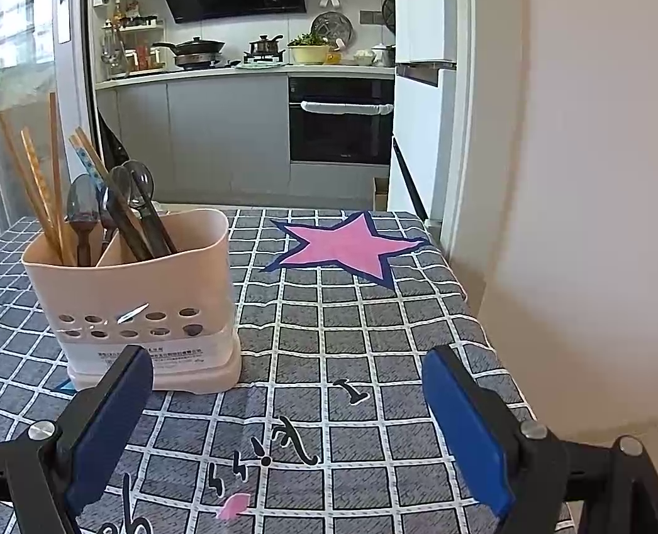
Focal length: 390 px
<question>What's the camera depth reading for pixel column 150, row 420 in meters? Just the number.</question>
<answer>0.26</answer>
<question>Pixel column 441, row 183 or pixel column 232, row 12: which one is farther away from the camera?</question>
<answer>pixel column 232, row 12</answer>
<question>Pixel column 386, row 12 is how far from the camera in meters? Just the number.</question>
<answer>1.99</answer>
